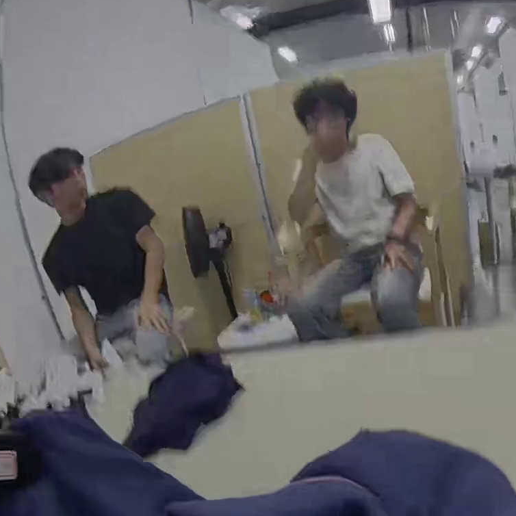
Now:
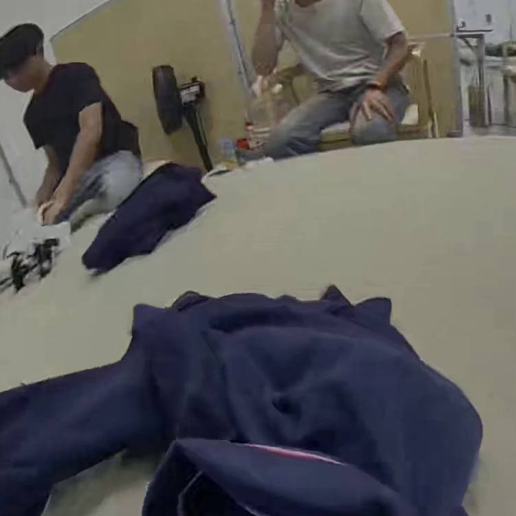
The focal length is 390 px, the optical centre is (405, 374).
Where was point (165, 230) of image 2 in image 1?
[198, 425]
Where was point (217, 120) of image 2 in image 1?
[242, 267]
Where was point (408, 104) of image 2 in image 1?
[422, 268]
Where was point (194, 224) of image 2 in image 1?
[225, 417]
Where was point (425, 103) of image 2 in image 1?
[437, 271]
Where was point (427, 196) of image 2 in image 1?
[440, 425]
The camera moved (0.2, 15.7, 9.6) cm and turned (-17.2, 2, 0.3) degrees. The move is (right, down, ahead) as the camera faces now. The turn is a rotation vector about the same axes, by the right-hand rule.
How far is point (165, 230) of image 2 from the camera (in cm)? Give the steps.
In image 1: (198, 425)
Lens distortion: too large to triangulate
Depth by eye ~ 59.6 cm
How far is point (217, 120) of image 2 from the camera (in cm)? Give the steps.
In image 1: (242, 267)
Lens distortion: too large to triangulate
Depth by eye ~ 149.7 cm
